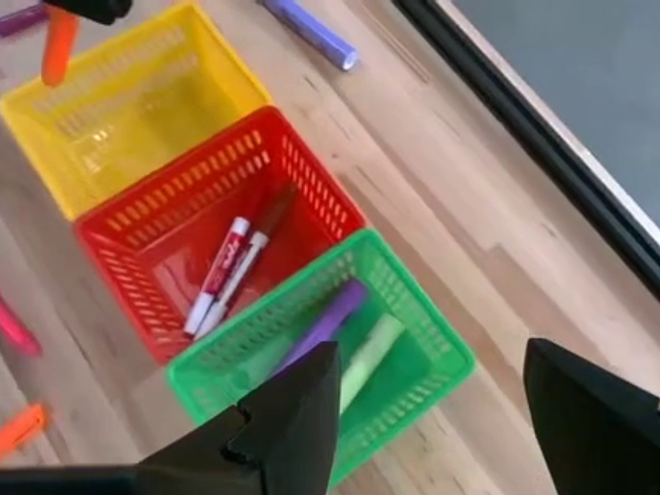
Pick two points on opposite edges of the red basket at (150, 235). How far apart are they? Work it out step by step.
Real size ≈ 15.2 cm
Edge pixels: (114, 296), (315, 158)
Apparent size = sqrt((315 - 114)^2 + (296 - 158)^2) = 244 px
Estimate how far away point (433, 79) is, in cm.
41.6
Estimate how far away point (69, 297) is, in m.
0.349
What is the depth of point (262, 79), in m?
0.408
